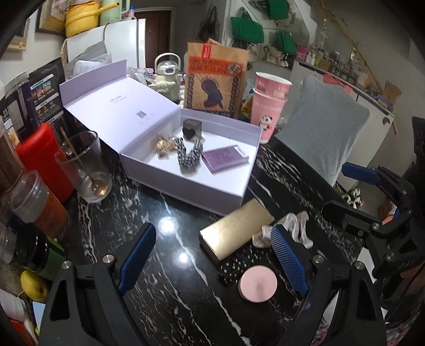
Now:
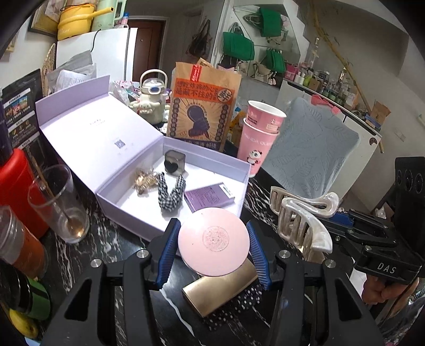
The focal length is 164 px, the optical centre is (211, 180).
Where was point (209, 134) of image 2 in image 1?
[223, 104]
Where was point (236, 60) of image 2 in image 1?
[246, 44]
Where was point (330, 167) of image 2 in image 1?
[343, 142]
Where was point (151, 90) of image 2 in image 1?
[165, 71]
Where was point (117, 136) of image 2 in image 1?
[138, 108]
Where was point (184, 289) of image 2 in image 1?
[201, 232]
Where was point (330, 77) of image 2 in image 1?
[340, 57]
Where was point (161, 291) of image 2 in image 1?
[178, 239]
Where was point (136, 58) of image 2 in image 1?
[147, 48]
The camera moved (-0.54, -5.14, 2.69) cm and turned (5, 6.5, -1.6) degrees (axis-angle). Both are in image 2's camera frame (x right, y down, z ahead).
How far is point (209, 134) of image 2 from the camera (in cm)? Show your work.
Same point in image 1: (223, 104)
Lens distortion: too large to triangulate
Depth by eye ≈ 39.2 cm
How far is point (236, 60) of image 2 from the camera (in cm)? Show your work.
Same point in image 1: (246, 44)
Lens distortion: too large to triangulate
Depth by eye ≈ 160.0 cm
